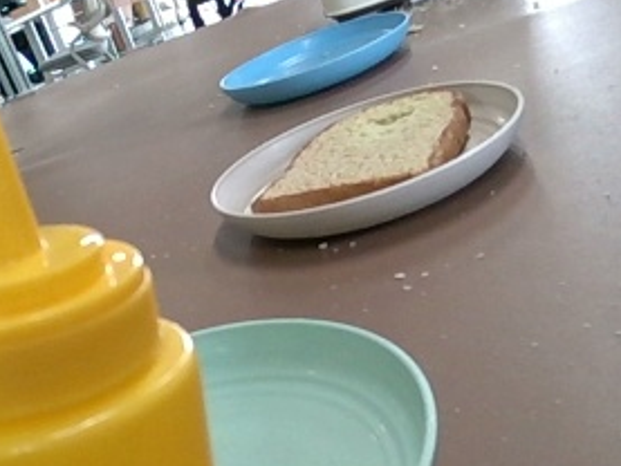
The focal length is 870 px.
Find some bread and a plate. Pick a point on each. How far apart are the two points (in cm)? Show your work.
Bread: pixel (404, 137), depth ≈ 53.4 cm
Plate: pixel (319, 408), depth ≈ 32.8 cm
Offset across the image ≈ 16.9 cm
Depth offset = 53.4 − 32.8 = 20.6 cm
Distance = √(offset across the image² + depth offset²) = √(16.9² + 20.6²) = 26.6 cm
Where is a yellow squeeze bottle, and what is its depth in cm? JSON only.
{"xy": [34, 420], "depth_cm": 10.3}
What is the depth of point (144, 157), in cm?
84.6
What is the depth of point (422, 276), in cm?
41.3
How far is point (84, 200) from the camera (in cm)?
77.9
